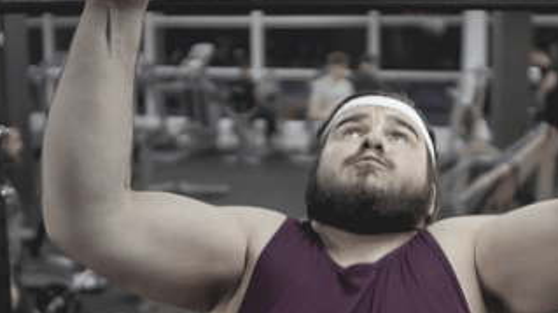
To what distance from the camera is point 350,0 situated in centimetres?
151

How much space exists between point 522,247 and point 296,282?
0.30 metres

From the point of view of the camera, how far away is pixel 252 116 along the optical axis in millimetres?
9510

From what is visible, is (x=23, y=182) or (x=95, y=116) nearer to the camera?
(x=95, y=116)

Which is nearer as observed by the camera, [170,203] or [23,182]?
[170,203]

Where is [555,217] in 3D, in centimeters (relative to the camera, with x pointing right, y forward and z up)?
(35, 104, -8)

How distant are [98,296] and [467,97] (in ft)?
13.7

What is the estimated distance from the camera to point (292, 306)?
106 centimetres

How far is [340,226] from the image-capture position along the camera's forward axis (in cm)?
118

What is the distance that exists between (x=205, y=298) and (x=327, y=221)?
0.66 feet

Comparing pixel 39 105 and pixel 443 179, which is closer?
pixel 443 179

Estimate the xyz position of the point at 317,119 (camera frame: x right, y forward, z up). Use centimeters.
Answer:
(34, 734, 32)

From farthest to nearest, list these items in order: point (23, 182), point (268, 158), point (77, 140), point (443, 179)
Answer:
1. point (268, 158)
2. point (23, 182)
3. point (443, 179)
4. point (77, 140)

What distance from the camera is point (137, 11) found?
1.10 m

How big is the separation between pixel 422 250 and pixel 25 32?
6.39 m

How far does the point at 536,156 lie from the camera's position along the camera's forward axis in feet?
15.9

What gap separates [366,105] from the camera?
4.18 ft

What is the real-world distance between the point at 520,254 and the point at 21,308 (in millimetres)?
2778

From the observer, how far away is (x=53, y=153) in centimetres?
105

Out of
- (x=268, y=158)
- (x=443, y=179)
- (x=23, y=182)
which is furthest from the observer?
(x=268, y=158)

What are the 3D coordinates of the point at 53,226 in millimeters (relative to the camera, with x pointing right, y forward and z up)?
(-286, 1080, -90)

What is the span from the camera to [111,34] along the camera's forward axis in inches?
42.6

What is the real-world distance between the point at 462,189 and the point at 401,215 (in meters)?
3.89
